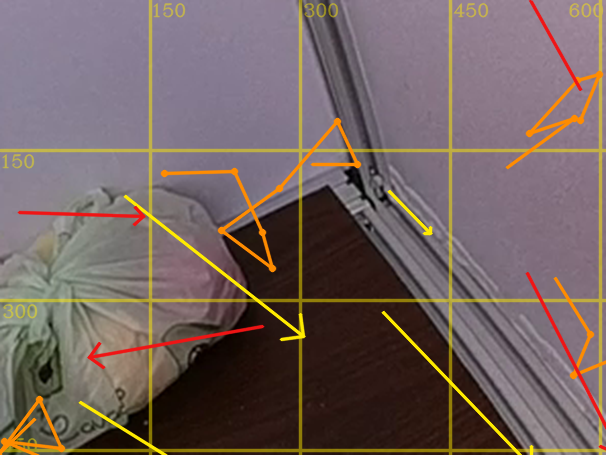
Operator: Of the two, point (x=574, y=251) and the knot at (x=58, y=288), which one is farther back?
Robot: The knot at (x=58, y=288)
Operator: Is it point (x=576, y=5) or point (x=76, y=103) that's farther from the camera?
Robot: Point (x=76, y=103)
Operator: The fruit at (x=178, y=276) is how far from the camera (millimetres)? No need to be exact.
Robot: 483 millimetres
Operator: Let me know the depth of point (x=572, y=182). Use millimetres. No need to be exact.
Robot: 339 millimetres
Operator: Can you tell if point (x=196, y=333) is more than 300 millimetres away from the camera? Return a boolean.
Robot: True
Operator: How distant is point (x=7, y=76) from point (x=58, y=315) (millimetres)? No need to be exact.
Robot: 205 millimetres
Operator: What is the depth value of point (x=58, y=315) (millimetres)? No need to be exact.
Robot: 450 millimetres
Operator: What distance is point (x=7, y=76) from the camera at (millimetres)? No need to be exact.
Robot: 510 millimetres
